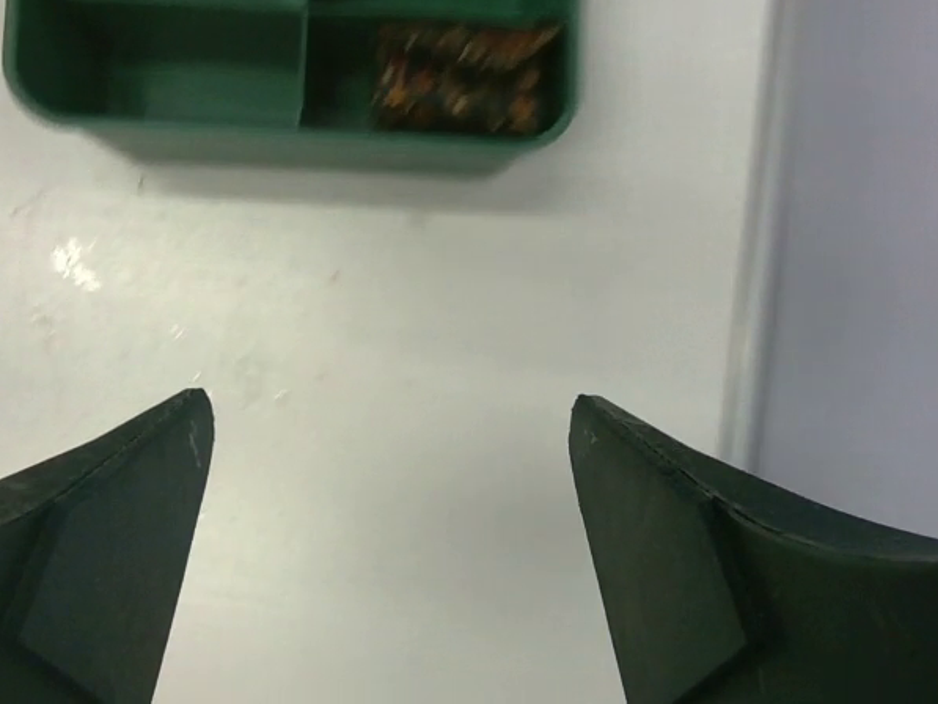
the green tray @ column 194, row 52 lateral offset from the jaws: Left 0.106 m.
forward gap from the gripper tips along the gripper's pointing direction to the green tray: 0.256 m.
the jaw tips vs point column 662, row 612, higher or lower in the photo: Higher.
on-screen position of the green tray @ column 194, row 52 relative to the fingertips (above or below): Above.
